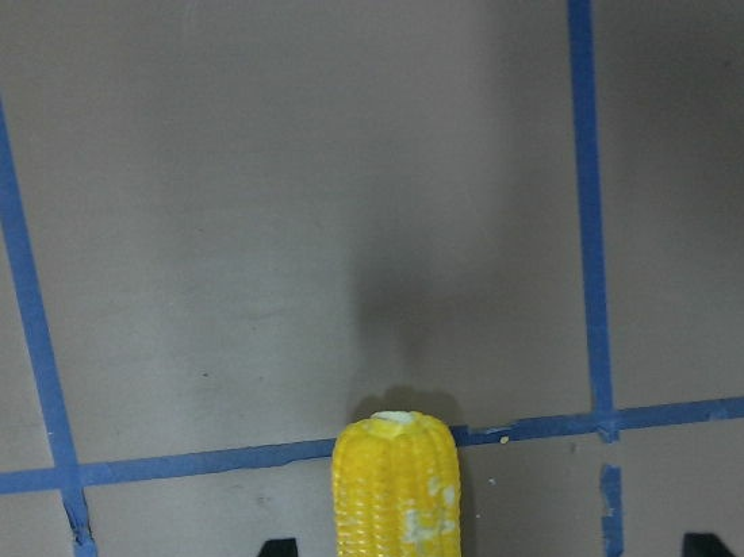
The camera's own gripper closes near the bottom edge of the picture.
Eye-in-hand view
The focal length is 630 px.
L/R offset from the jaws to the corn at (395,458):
left: 2.9 centimeters
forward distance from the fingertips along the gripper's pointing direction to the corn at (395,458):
7.8 centimeters
